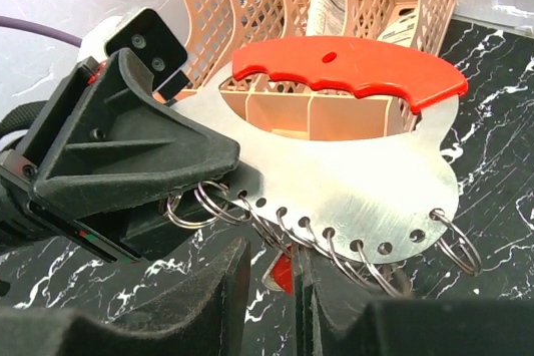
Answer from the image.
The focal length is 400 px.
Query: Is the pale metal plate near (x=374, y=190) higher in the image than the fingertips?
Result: yes
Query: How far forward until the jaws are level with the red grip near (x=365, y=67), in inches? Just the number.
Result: 2.0
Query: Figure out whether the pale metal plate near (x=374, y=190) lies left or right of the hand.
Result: right
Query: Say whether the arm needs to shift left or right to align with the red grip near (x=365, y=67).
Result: right
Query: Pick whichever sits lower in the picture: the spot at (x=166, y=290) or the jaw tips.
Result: the spot at (x=166, y=290)
